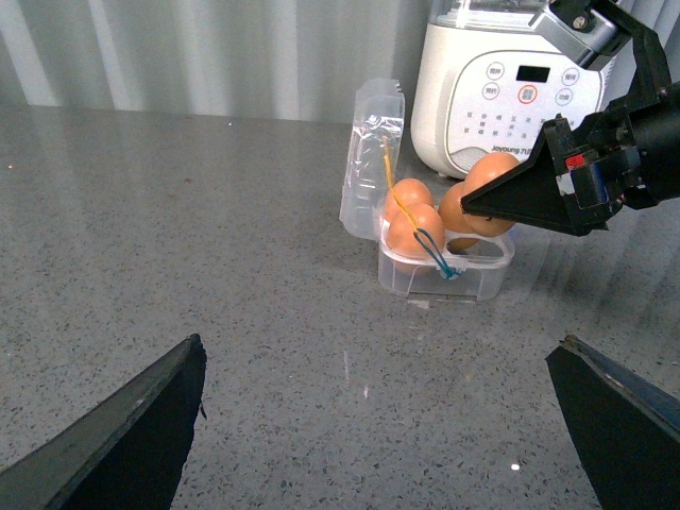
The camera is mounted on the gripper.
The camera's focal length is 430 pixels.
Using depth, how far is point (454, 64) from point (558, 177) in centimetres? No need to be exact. approx. 27 centimeters
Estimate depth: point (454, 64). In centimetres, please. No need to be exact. approx. 44 centimeters
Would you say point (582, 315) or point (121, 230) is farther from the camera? point (121, 230)
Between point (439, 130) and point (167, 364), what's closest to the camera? point (167, 364)
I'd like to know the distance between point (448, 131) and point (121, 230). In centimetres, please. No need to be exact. approx. 34 centimeters
